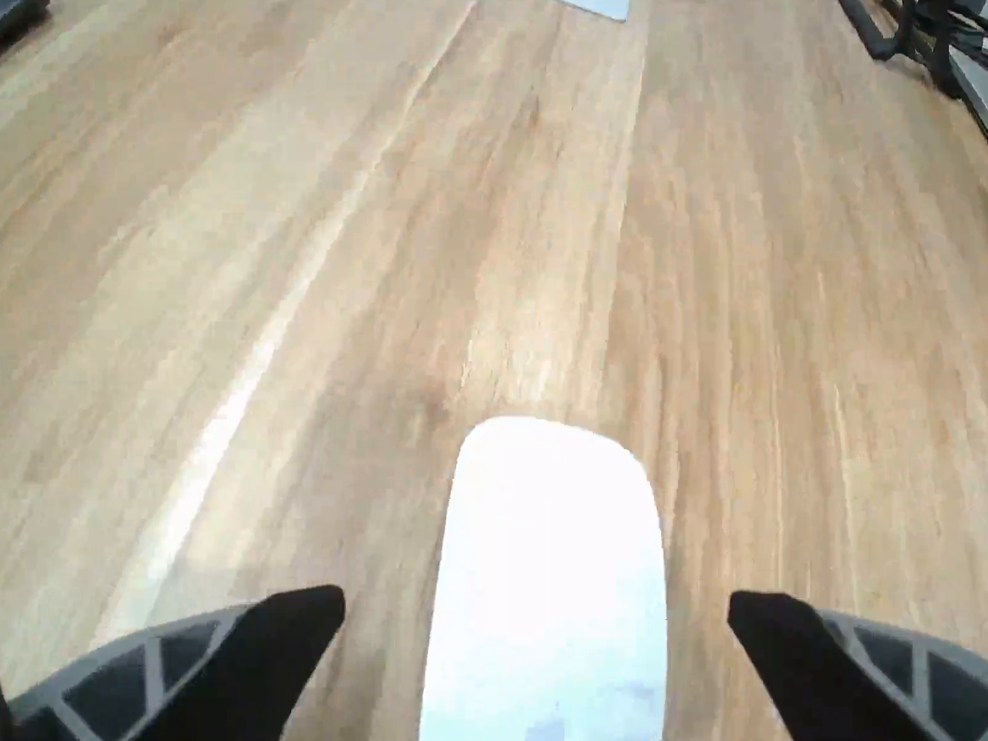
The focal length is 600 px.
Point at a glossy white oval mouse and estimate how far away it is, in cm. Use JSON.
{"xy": [544, 643], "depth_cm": 15.5}
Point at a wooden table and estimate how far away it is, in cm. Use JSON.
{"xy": [353, 264], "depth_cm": 20.1}
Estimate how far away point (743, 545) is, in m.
0.187
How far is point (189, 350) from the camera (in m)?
0.170
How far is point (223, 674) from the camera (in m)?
0.079
